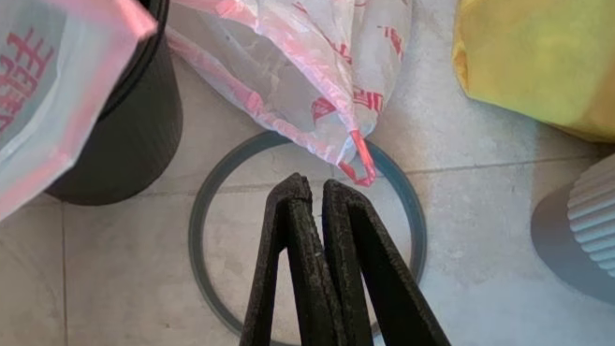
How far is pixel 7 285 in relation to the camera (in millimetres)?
633

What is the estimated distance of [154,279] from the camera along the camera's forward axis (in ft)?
2.11

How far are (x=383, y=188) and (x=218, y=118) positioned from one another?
0.20m

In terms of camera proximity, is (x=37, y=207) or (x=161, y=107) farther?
(x=37, y=207)

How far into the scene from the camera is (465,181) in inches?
27.02

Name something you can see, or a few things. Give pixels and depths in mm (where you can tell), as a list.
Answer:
- grey hoop (195, 229)
- black bin (130, 89)
- full trash bag (318, 5): 578 mm

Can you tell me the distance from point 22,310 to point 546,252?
565 mm

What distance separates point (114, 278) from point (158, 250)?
0.06m

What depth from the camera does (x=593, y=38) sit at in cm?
55.0

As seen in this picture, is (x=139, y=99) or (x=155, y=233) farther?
(x=155, y=233)

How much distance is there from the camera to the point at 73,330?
0.62 metres

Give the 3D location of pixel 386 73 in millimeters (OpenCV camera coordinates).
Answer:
(72, -92, 580)

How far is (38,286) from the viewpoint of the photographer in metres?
0.63

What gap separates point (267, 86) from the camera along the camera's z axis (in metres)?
0.64

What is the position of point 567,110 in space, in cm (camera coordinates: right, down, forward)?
(24.8, -5.8, 60.1)

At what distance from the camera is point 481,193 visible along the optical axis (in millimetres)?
684

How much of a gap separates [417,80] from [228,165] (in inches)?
9.30
